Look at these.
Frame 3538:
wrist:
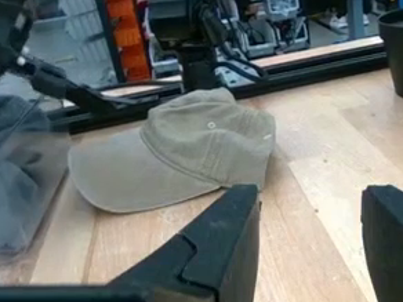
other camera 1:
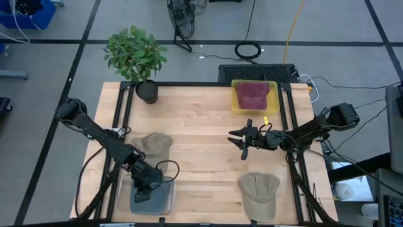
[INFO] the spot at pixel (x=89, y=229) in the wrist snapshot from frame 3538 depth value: 42.3 cm
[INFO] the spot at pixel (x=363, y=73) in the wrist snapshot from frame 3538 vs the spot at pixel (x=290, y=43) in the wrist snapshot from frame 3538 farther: the spot at pixel (x=290, y=43) in the wrist snapshot from frame 3538
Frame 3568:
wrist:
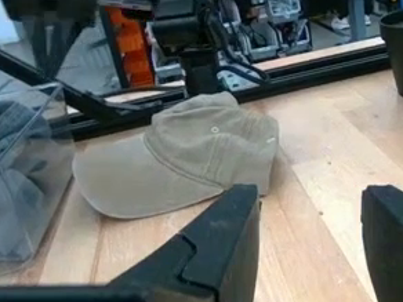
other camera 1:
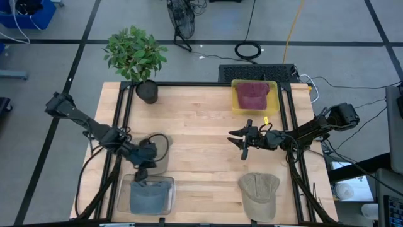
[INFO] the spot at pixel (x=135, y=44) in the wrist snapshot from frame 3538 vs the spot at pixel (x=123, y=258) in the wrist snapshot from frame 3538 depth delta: 196.3 cm
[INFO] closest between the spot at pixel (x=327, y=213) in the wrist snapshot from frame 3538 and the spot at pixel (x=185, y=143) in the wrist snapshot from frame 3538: the spot at pixel (x=327, y=213) in the wrist snapshot from frame 3538
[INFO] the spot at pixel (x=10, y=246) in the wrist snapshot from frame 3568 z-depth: 39.9 cm
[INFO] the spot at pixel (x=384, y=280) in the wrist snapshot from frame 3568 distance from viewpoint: 8.8 cm
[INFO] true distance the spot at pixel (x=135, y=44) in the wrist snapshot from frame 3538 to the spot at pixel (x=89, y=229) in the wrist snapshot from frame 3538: 202.6 cm
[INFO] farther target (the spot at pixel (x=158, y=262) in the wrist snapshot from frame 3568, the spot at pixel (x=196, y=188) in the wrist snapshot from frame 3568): the spot at pixel (x=196, y=188) in the wrist snapshot from frame 3568
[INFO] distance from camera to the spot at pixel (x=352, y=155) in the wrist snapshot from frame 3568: 44.1 cm
